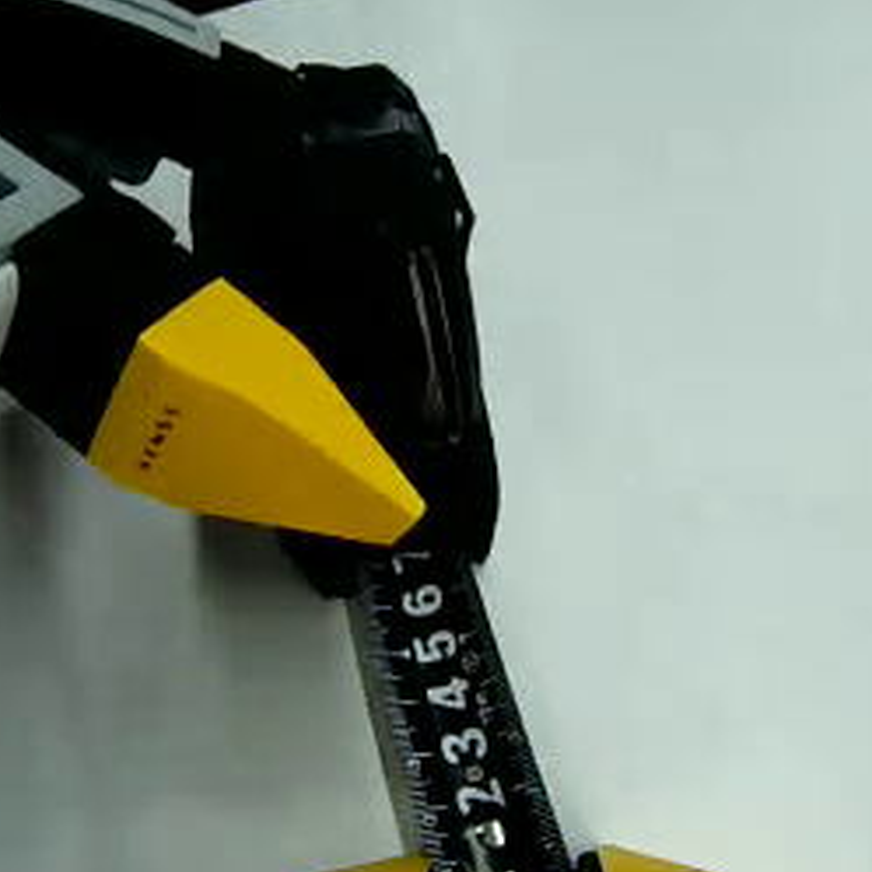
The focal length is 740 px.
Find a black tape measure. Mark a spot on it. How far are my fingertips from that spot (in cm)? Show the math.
Where the fingertips would meet: pixel (534, 827), depth ≈ 12.5 cm
Black tape measure: pixel (446, 716), depth ≈ 11.9 cm
Forward = object depth - fingertip depth = 11.9 - 12.5 = -0.6 cm
Right of the fingertips ≈ -1.5 cm
Down from the fingertips ≈ -2.4 cm
Distance = √(forward² + right² + down²) = √((-0.6)² + (-1.5)² + (-2.4)²) = 2.9 cm
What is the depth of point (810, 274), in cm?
21.3
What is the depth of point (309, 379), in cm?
10.7
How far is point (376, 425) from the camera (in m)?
0.124
